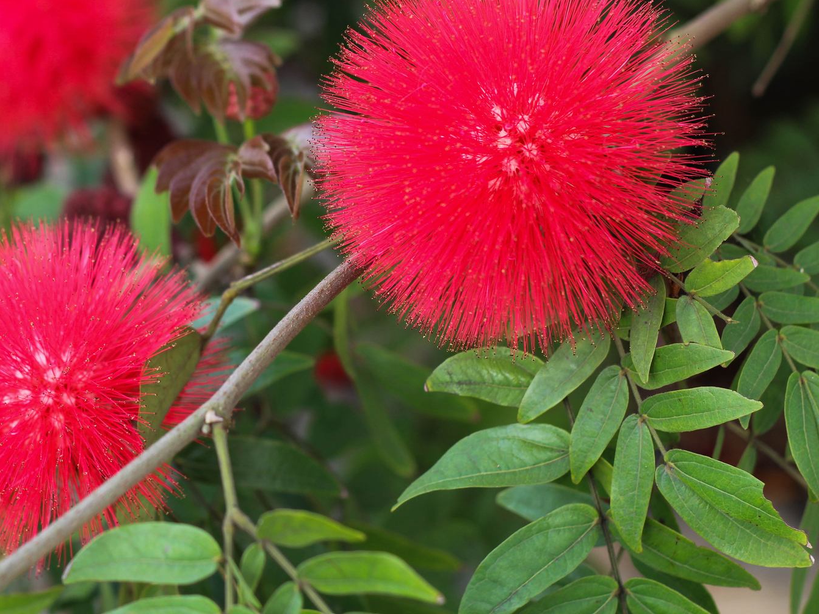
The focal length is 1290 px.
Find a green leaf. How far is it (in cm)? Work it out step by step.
Position in the image: (497, 459)
Edge pixels: (400, 496), (570, 442)
Size in pixels = √((570 - 400)² + (496 - 442)²) = 178 px
Real size ≈ 2.7 cm
Depth = focal length × real size / size in pixels = 1290 × 2.7 / 178 = 19.6 cm
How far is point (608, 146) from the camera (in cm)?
19.4
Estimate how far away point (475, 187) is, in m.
0.192
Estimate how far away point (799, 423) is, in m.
0.196
